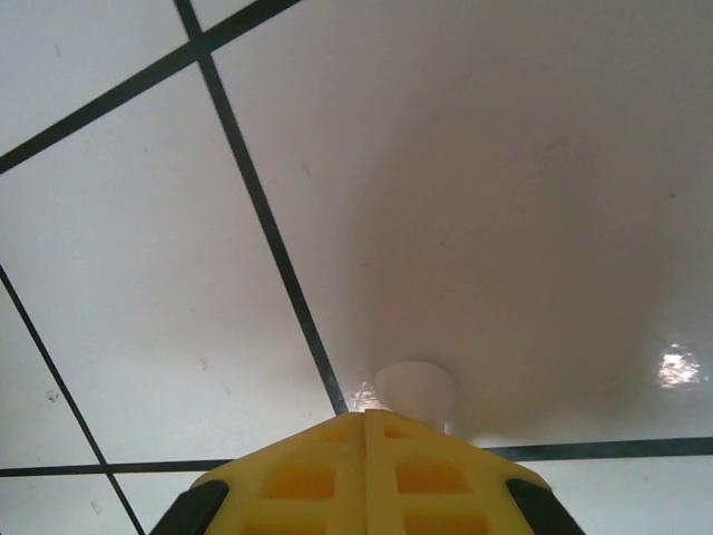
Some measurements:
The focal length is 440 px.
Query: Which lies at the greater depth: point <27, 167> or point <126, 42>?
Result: Point <27, 167>
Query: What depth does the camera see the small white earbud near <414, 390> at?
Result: 10 centimetres
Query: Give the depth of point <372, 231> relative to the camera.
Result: 9 centimetres
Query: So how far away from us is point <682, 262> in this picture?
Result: 7 centimetres
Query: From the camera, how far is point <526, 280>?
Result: 8 centimetres
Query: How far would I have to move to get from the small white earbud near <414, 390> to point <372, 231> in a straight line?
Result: 4 centimetres
